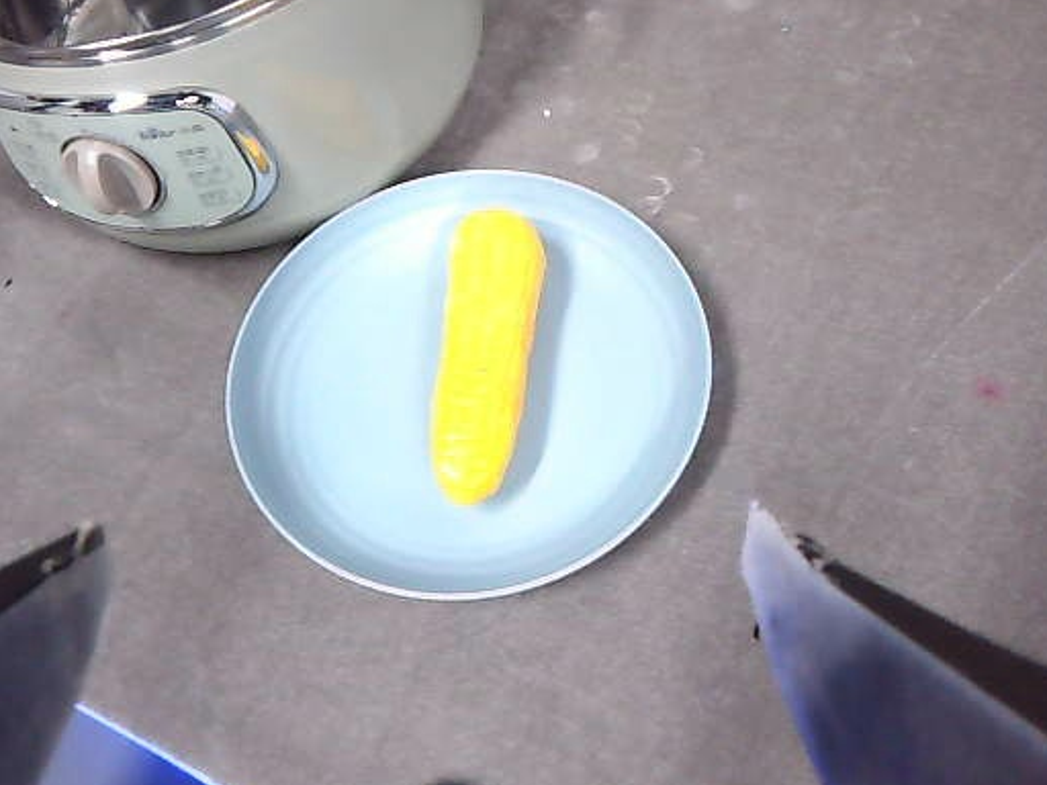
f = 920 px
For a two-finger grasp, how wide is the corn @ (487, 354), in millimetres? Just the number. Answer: 36
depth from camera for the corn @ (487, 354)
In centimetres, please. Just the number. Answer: 36.0
